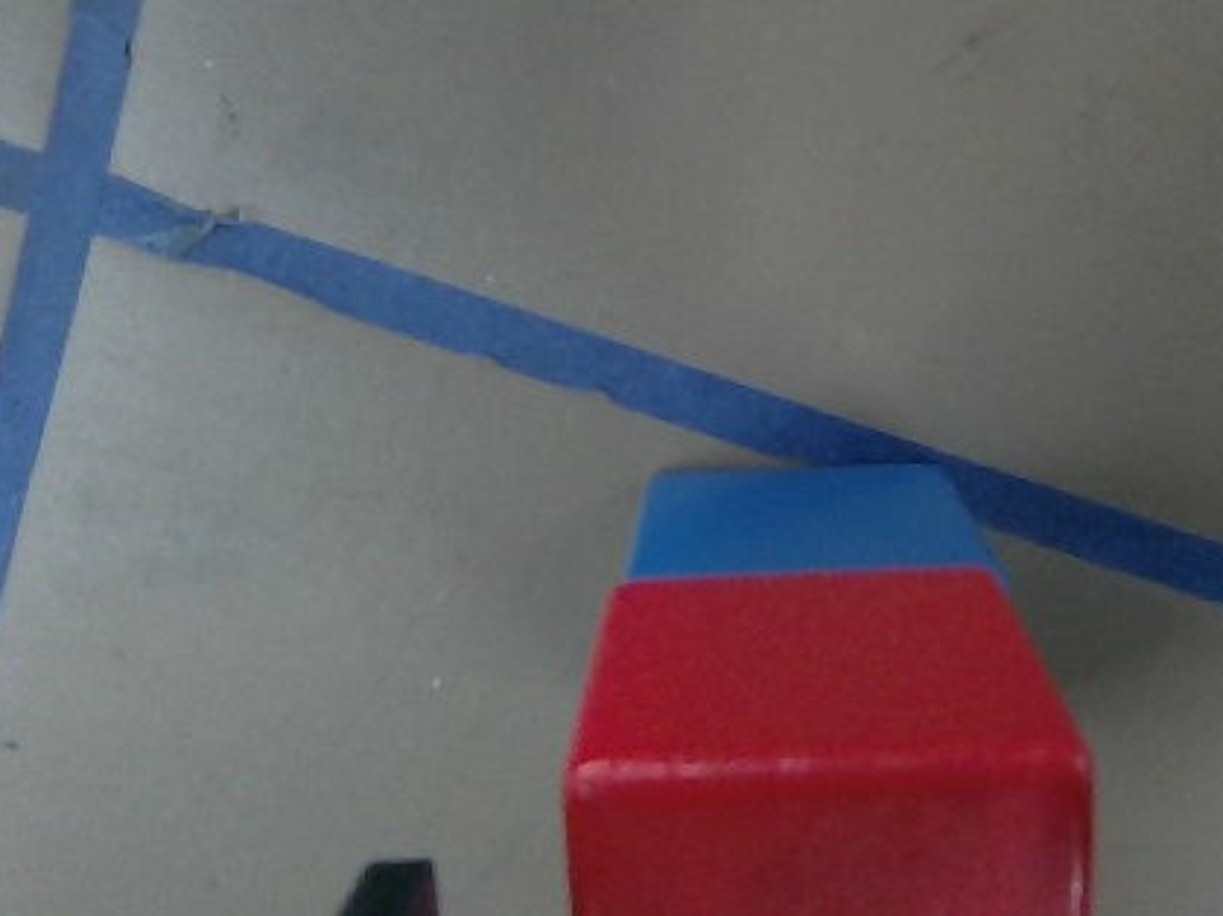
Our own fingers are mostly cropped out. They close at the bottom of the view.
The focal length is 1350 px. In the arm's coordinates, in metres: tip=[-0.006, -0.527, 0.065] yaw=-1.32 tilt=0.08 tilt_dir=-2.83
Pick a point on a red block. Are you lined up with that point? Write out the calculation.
Red block: at (830, 783)
Going straight down, the gripper lands at: (838, 894)
Offset right in the picture ≈ -0.003 m
Offset up in the picture ≈ 0.028 m
Picture right, in the arm's axes = (cos(yaw), sin(yaw)) = (cos(-1.32), sin(-1.32)) = (0.248, -0.969)
Picture up, in the arm's axes = (-sin(yaw), cos(yaw)) = (0.969, 0.248)
Move = offset right * picture right + offset up * picture up = -0.003 * (0.248, -0.969) + 0.028 * (0.969, 0.248) = (0.026, 0.010) m
Target = tip + move = (-0.006, -0.527) + (0.026, 0.010) = (0.020, -0.517) m
Distance to move = sqrt(0.026^2 + 0.010^2) = 0.028 m
Lined up (within 0.02 m)? 0.028 >= 0.02, so no
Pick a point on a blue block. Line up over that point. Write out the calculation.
Blue block: at (862, 514)
Going straight down, the gripper lands at: (838, 894)
Offset right in the picture ≈ 0.007 m
Offset up in the picture ≈ 0.035 m
Picture right, in the arm's axes = (cos(yaw), sin(yaw)) = (cos(-1.32), sin(-1.32)) = (0.248, -0.969)
Picture up, in the arm's axes = (-sin(yaw), cos(yaw)) = (0.969, 0.248)
Move = offset right * picture right + offset up * picture up = 0.007 * (0.248, -0.969) + 0.035 * (0.969, 0.248) = (0.036, 0.002) m
Target = tip + move = (-0.006, -0.527) + (0.036, 0.002) = (0.030, -0.525) m
Distance to move = sqrt(0.036^2 + 0.002^2) = 0.036 m
Lined up to begin with (within 0.02 m)? 0.036 >= 0.02, so no
